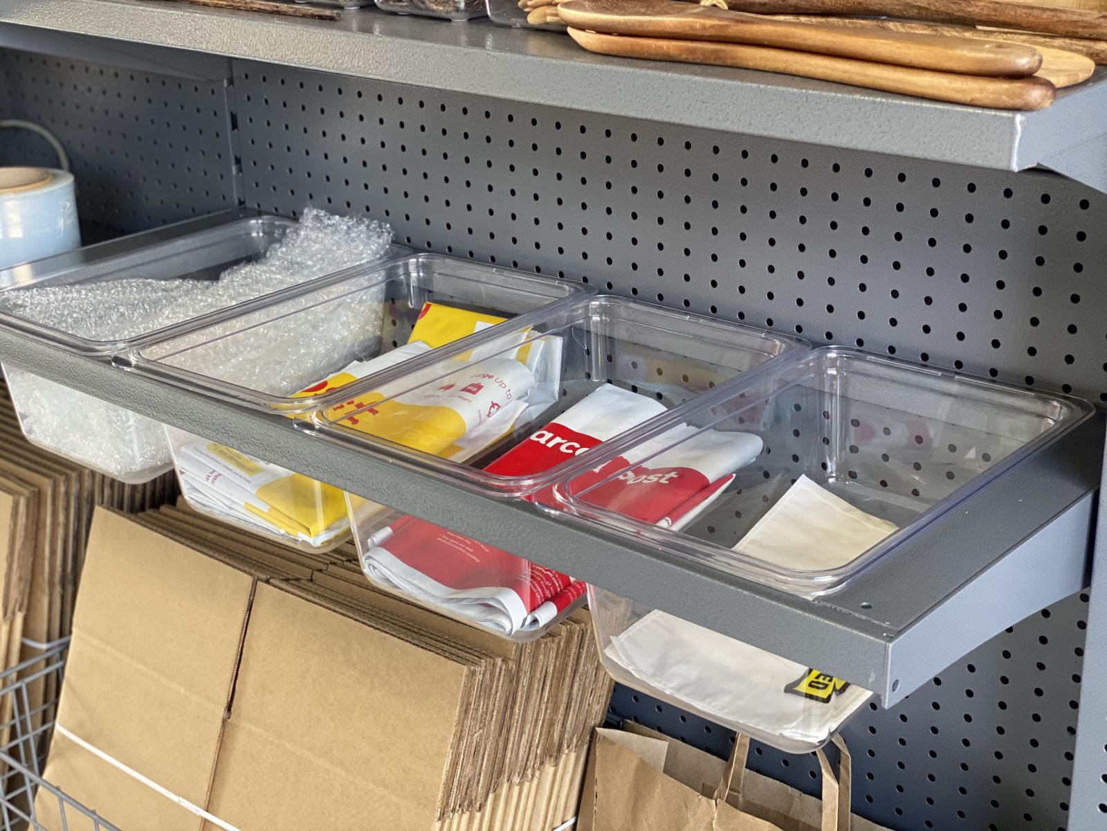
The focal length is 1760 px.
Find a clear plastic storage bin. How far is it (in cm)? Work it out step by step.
Pixel: (830, 462)
Edges: (569, 520), (1092, 409)
Apparent size = √((1092 - 569)² + (520 - 409)²) = 535 px
Real size ≈ 35.0 cm
Distance from the camera = focal length · real size / apparent size = 1760 · 35.0 / 535 = 115.1 cm
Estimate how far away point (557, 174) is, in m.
1.40
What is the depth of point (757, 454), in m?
1.19
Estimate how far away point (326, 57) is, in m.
1.16
